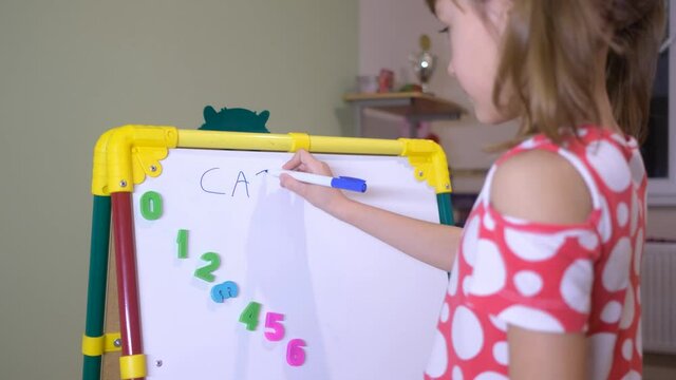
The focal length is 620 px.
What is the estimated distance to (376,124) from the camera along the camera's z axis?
292cm

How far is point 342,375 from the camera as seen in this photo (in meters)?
1.03

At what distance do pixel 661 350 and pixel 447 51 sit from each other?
1.77 meters

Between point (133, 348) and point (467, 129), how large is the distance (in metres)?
2.66

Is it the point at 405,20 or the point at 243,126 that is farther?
the point at 405,20

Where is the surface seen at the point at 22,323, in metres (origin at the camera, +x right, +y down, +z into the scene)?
(-0.75, 0.32, 1.47)

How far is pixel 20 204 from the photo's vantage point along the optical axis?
146 centimetres

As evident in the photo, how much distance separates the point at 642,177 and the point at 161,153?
2.13ft

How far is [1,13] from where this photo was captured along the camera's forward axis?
1.40 metres

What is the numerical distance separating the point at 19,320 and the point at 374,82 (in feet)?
5.45

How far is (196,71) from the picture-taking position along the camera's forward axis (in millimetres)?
1898

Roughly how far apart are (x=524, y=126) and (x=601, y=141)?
0.07 metres

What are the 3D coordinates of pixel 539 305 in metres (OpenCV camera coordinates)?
(0.16, 0.09, 0.49)

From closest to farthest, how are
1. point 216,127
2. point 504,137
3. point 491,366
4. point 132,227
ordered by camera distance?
point 491,366
point 132,227
point 216,127
point 504,137

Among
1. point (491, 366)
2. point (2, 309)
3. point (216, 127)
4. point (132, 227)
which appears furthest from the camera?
point (2, 309)

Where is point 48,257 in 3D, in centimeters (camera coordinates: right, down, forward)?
(-71, 16, 152)

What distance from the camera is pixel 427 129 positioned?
3.26 meters

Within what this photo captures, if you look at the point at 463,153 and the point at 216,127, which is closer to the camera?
the point at 216,127

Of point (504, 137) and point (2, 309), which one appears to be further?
point (504, 137)

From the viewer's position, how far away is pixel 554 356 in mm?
492

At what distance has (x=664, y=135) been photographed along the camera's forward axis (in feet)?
9.96

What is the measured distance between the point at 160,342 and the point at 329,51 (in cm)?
184

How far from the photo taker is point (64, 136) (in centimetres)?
155
